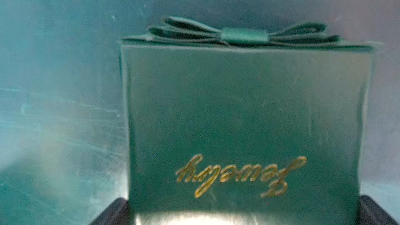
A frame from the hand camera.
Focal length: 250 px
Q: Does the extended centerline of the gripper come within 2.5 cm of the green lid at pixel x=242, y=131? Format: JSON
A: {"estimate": false}
